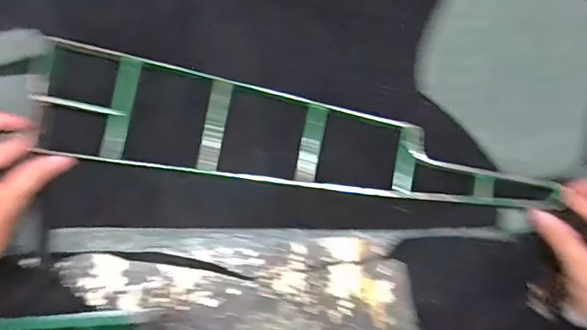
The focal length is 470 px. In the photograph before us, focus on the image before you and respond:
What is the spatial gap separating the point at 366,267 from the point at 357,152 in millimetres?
124

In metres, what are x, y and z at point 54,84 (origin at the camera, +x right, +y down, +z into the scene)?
(-0.215, -0.072, 0.425)

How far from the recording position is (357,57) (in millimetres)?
480

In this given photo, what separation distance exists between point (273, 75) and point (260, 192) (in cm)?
11.9

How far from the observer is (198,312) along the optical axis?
46.7 centimetres

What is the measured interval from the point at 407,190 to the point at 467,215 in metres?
0.075

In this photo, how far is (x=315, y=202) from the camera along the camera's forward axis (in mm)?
468

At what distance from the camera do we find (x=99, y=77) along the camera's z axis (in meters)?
0.422

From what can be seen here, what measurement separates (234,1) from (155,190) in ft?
0.656

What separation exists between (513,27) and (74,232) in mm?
477

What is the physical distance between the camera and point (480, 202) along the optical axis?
429 mm

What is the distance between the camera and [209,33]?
474 mm

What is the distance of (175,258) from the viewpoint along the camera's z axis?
0.466 m

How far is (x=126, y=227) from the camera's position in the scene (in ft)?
1.508

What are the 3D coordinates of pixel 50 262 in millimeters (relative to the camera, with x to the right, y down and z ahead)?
(-236, 95, 460)

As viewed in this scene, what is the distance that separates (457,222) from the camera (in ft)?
1.510

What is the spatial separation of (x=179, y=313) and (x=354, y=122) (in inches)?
9.90

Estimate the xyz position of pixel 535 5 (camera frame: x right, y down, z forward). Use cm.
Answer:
(23.7, -15.6, 46.3)
